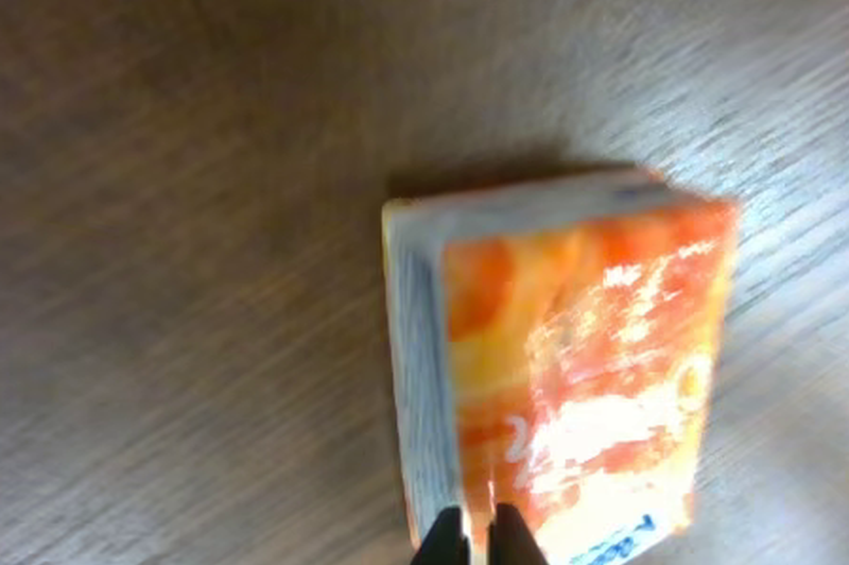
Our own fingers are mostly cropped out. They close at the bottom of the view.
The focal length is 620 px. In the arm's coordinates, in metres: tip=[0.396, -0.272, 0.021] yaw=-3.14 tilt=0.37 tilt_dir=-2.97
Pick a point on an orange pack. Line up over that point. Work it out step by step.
Orange pack: pixel (560, 274)
Where the gripper would land: (445, 475)
Error right in the image ≈ 0.012 m
Error up in the image ≈ 0.041 m
Image right, in the arm's axes = (cos(yaw), sin(yaw)) = (cos(-3.14), sin(-3.14)) = (-1.000, -0.002)
Image up, in the arm's axes = (-sin(yaw), cos(yaw)) = (0.002, -1.000)
Move = error right × image right + error up × image up = 0.012 × (-1.000, -0.002) + 0.041 × (0.002, -1.000) = (-0.012, -0.041) m
New position = tip + move = (0.396, -0.272) + (-0.012, -0.041) = (0.384, -0.313) m
Length of the move = √((-0.012)² + (-0.041)²) = 0.043 m
Lined up before moving (within 0.02 m)? 0.043 ≥ 0.02, so no
